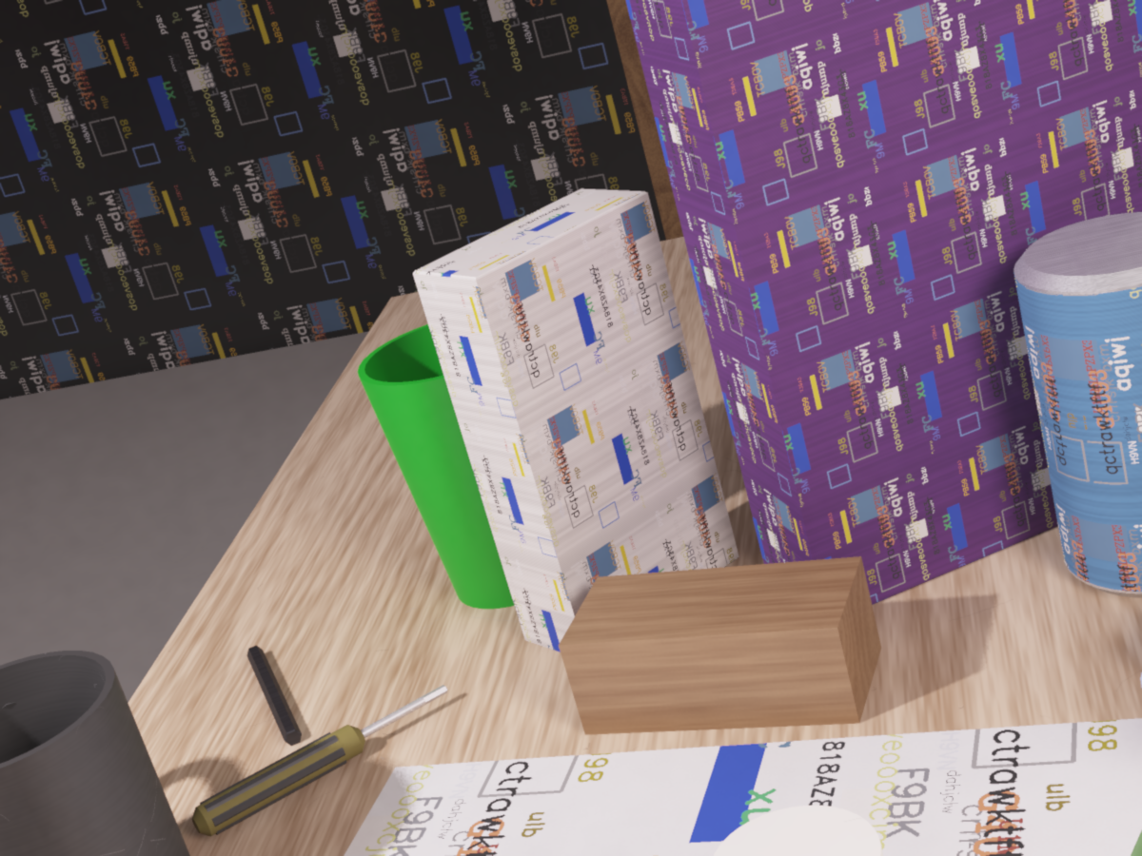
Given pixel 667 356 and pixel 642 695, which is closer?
pixel 642 695

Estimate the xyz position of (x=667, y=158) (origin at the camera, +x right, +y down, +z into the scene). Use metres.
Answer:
(0.035, -0.097, 0.653)

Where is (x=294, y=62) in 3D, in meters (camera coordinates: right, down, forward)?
(-0.511, -0.677, 3.342)

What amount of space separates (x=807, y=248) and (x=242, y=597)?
0.340 metres

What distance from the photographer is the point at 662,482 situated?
705 mm

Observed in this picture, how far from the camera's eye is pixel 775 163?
612mm

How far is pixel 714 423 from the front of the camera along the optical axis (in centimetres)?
87.4

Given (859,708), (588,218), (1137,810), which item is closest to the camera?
(1137,810)

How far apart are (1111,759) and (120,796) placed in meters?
0.308

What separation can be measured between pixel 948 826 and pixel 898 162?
0.228 metres

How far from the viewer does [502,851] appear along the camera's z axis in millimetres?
592

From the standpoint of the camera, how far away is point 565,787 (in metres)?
0.617

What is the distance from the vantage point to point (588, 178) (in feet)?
10.925

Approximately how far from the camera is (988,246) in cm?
64.9

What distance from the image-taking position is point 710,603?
0.630 m

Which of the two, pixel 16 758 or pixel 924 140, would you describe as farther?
pixel 924 140

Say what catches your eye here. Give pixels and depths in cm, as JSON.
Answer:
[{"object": "box", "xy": [577, 403], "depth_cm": 67.1}]

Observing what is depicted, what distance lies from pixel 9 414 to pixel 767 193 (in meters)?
3.275
